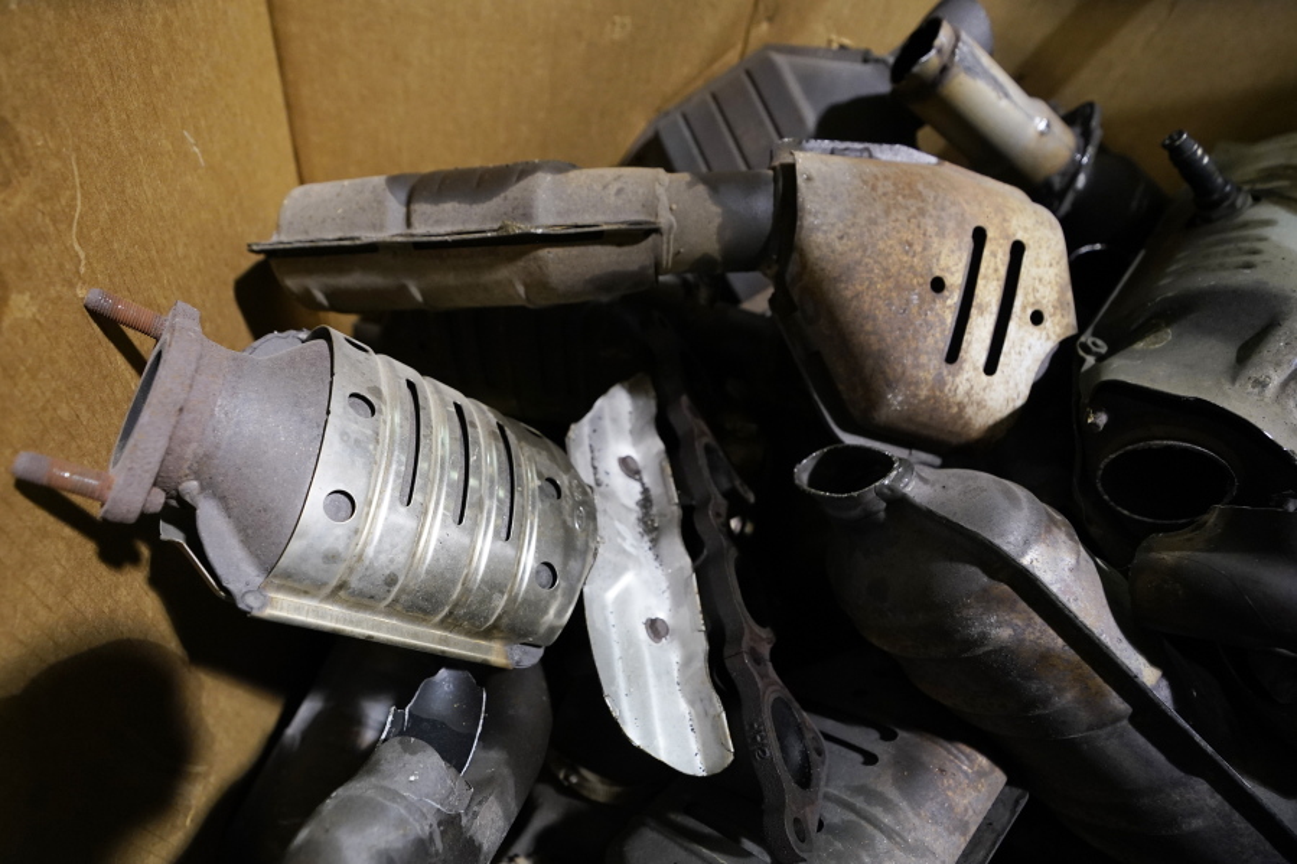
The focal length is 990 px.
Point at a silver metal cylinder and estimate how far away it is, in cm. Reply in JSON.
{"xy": [432, 522], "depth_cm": 38.6}
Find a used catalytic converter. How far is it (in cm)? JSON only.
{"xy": [812, 222], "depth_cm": 46.3}
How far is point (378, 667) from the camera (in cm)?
51.4
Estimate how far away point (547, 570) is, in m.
0.429
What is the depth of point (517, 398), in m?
0.571
